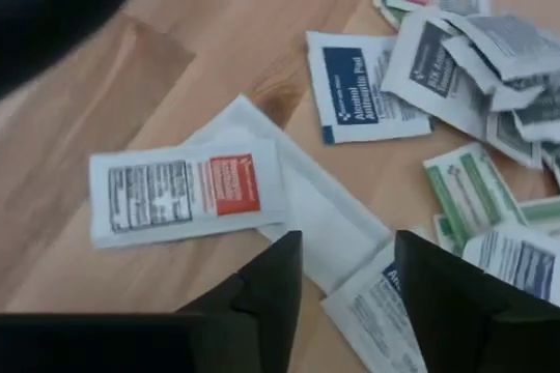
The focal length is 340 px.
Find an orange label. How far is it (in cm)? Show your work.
Pixel: (231, 169)
Edge pixels: (231, 155), (238, 212)
Apparent size = √((238 − 231)² + (212 − 155)²) = 57 px
Actual size ≈ 2.1 cm
Depth = focal length × actual size ÷ apparent size = 340 × 2.1 ÷ 57 = 12.5 cm
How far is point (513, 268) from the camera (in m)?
0.139
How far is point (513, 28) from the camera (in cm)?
16.2
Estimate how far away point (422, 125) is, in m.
0.146
